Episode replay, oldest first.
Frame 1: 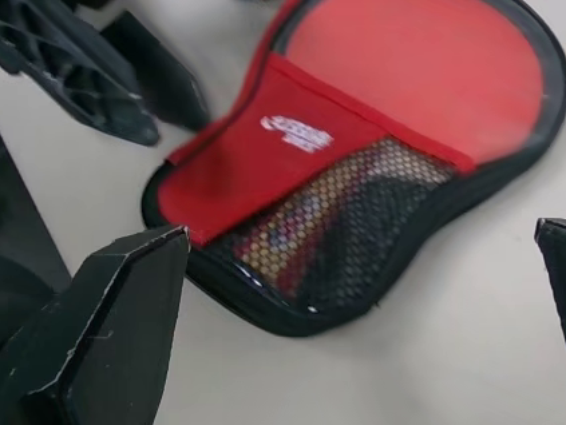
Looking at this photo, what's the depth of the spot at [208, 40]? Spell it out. Thirty-one centimetres
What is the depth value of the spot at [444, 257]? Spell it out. Twenty-seven centimetres
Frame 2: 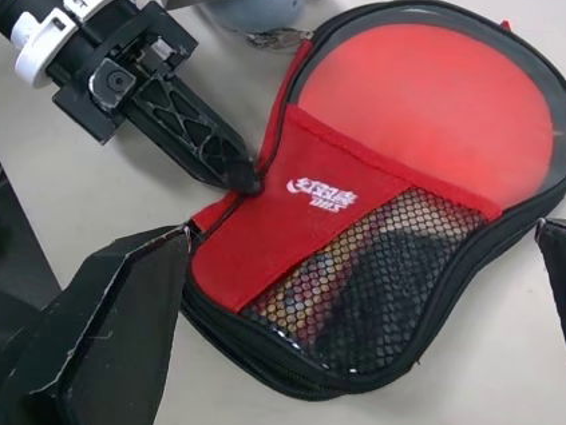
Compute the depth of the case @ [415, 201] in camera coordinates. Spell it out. Twenty-six centimetres
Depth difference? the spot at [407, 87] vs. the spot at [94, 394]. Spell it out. Twenty-five centimetres
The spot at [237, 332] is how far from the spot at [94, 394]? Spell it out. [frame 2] Seventeen centimetres
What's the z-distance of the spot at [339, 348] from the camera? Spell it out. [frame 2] Twenty-three centimetres
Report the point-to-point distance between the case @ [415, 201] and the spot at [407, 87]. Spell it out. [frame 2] Nine centimetres
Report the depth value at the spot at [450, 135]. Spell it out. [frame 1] Twenty-eight centimetres
